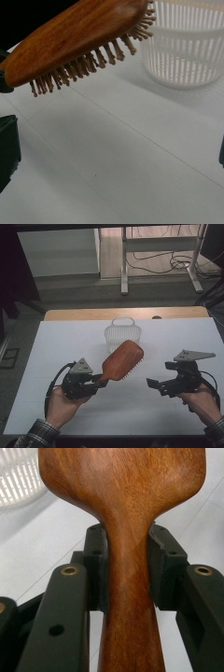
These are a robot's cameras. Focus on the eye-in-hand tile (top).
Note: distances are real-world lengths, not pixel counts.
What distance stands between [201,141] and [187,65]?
9.8 cm

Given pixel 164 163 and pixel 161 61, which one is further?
pixel 161 61

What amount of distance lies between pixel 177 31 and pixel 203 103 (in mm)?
104

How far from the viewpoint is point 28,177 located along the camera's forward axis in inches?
10.34

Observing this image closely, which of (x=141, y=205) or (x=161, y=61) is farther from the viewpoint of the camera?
(x=161, y=61)

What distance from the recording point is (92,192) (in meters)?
0.234

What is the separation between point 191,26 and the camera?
0.321m

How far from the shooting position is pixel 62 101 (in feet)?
1.111

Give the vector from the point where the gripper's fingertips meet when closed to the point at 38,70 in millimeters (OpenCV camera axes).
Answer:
(-54, -36, 29)

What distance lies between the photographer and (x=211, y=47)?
24.2 cm

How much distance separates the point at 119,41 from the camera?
15.98 inches

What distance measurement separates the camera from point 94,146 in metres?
0.272

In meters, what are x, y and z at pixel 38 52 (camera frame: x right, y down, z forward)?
(-0.053, -0.043, 0.145)

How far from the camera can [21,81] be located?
0.151 meters

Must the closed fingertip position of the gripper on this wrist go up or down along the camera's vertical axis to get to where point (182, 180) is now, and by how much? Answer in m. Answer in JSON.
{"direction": "down", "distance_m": 0.068}

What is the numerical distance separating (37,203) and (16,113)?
6.67 inches

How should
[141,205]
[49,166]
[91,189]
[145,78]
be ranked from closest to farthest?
[141,205]
[91,189]
[49,166]
[145,78]

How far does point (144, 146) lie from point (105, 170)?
0.188ft

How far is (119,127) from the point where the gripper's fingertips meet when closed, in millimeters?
170

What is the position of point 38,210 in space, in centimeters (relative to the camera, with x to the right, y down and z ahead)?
(-8.7, 11.6, 23.4)

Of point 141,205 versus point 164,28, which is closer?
point 141,205

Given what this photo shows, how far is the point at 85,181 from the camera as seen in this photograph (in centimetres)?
24.5

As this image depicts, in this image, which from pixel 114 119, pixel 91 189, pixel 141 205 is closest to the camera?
pixel 141 205

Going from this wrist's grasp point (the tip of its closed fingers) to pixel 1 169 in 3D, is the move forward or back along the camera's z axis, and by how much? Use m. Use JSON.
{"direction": "back", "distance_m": 0.041}

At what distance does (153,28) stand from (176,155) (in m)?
0.155

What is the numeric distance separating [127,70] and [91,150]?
157mm

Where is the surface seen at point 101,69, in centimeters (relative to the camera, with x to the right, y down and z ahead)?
(-2.0, -7.7, 36.7)
